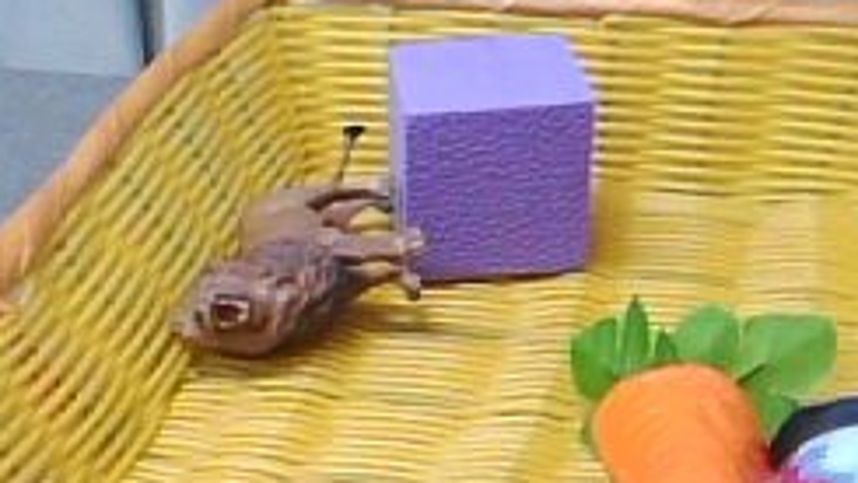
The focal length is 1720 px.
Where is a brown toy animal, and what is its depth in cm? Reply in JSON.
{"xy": [302, 264], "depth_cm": 52.1}
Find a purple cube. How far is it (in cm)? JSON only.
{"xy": [495, 106], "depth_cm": 53.5}
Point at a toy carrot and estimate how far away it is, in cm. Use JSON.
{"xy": [691, 397], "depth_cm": 40.5}
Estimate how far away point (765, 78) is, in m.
0.603
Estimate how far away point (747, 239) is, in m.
0.589
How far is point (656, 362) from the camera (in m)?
0.451
